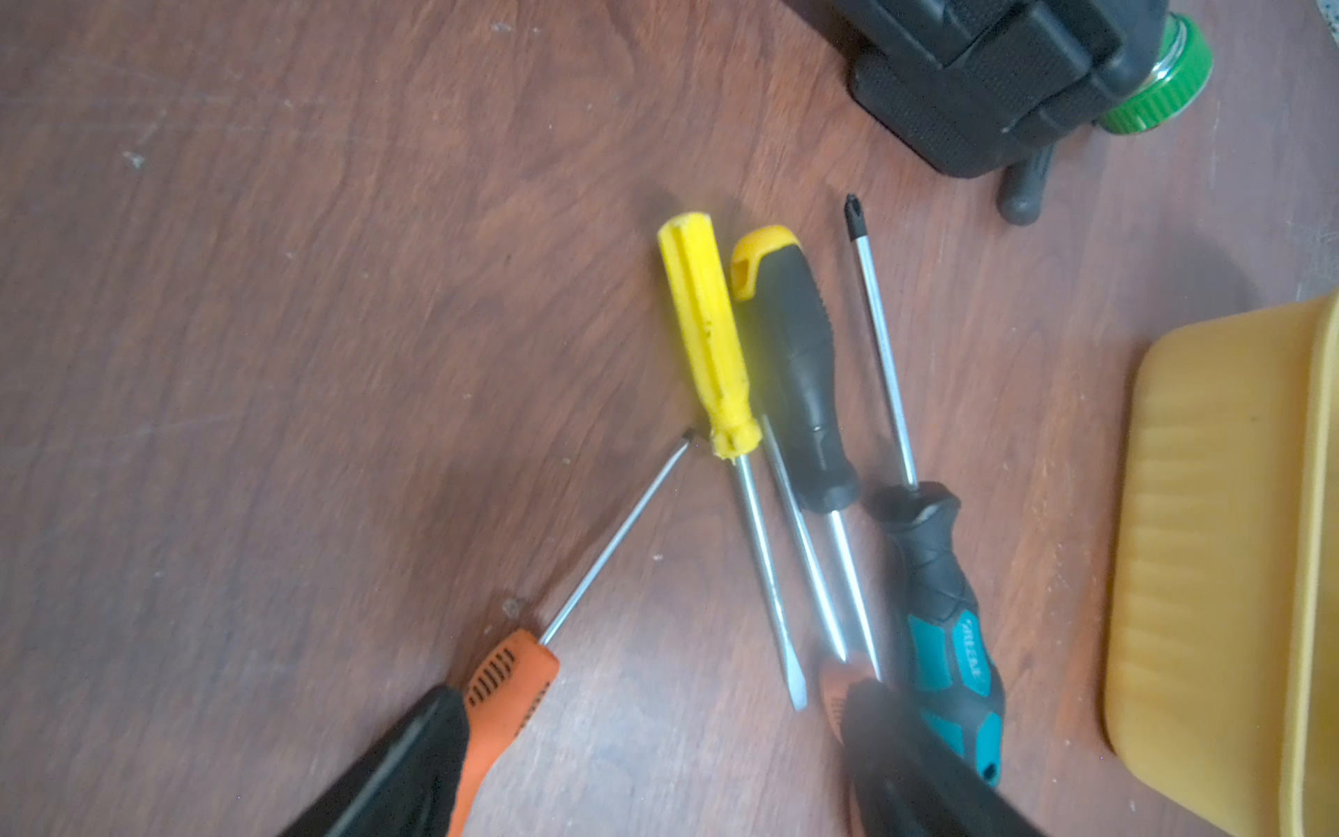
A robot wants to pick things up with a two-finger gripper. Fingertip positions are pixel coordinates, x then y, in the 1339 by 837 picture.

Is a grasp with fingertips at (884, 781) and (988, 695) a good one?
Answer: No

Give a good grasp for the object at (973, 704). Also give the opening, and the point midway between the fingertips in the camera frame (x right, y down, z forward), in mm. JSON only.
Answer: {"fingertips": [[850, 500], [933, 472]], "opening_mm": 44, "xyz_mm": [90, 21, 180]}

